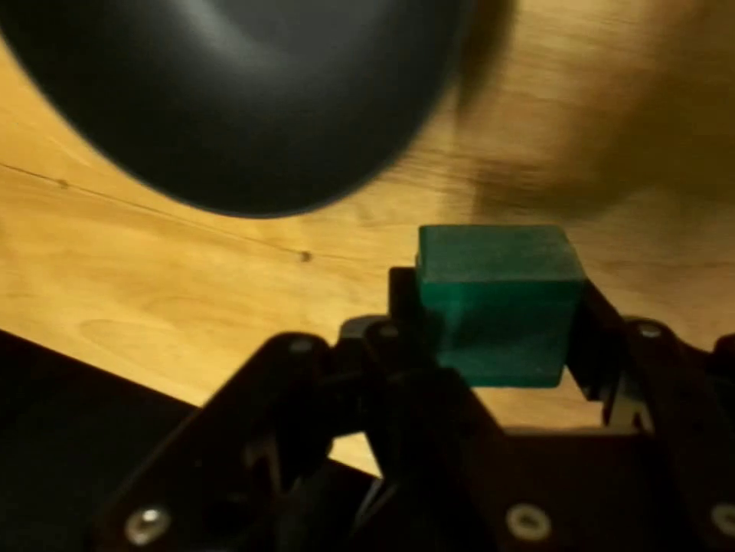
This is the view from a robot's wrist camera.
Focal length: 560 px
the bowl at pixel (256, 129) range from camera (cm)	23.7
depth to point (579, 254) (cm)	23.8
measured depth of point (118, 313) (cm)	40.1
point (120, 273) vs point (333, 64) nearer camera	point (333, 64)
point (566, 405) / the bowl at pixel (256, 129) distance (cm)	20.4
